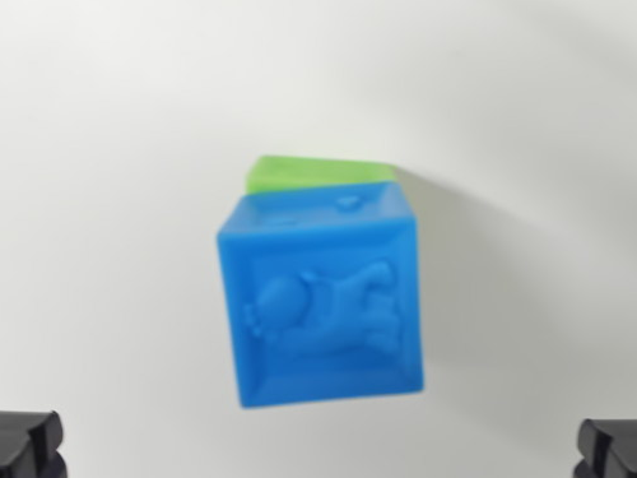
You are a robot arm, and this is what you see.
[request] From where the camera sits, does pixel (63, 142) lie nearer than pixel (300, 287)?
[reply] No
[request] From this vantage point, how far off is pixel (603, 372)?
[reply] 288 mm
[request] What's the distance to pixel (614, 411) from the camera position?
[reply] 292 mm
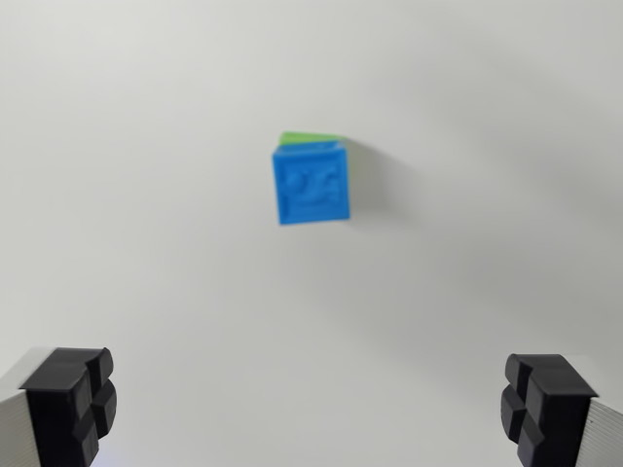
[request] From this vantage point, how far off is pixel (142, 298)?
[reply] 492 mm
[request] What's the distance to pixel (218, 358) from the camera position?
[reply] 510 mm
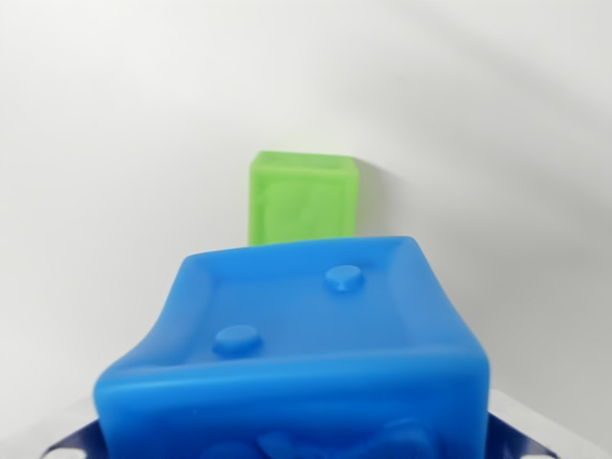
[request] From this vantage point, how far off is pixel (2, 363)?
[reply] 313 mm
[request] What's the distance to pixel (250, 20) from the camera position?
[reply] 262 mm
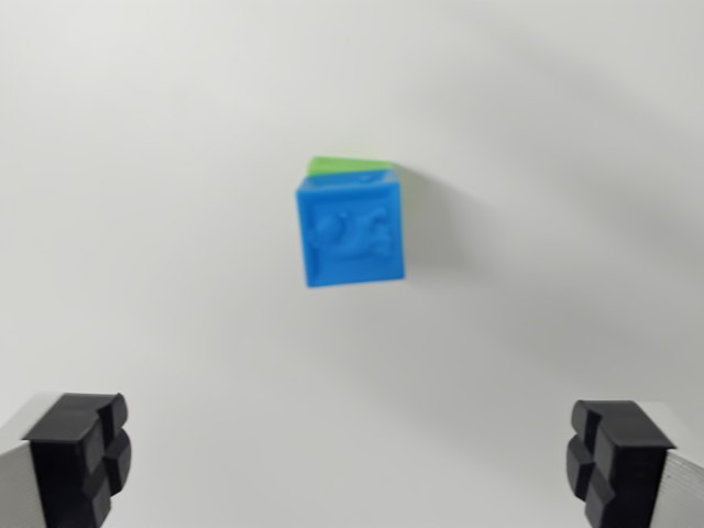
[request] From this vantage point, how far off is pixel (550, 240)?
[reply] 396 mm
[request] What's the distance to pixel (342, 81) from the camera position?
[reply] 368 mm
